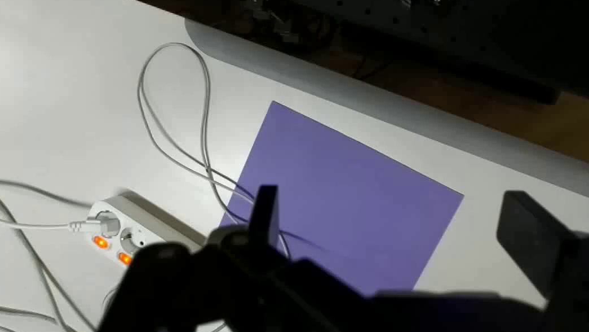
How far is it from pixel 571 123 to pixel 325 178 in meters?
0.84

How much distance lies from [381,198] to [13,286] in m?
0.59

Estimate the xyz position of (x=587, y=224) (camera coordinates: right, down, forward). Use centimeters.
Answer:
(32.5, 6.5, 44.6)

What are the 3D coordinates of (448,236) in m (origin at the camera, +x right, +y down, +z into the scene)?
(0.183, 0.084, 0.486)

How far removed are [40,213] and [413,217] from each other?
54.2 centimetres

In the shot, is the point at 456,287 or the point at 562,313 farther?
the point at 456,287

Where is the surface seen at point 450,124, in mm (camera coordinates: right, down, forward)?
(184, -49, 479)

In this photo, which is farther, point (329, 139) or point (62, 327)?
point (62, 327)

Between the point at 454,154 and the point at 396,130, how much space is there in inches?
2.82

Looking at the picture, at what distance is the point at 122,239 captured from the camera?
1.856 feet

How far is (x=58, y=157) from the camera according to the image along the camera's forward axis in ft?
2.01

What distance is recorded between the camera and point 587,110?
3.284ft

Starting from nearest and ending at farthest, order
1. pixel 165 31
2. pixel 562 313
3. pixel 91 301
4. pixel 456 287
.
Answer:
pixel 562 313 < pixel 456 287 < pixel 165 31 < pixel 91 301

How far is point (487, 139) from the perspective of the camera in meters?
0.47

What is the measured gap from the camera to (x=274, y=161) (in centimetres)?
52.7

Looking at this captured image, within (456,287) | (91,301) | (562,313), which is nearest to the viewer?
(562,313)

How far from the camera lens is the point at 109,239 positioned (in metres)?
0.57

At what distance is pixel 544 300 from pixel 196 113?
0.48 m

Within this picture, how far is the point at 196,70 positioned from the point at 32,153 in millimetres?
290

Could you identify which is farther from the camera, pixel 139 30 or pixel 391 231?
pixel 139 30

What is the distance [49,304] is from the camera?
0.66m

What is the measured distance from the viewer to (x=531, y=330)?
0.08 meters

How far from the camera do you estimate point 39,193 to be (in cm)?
63.3
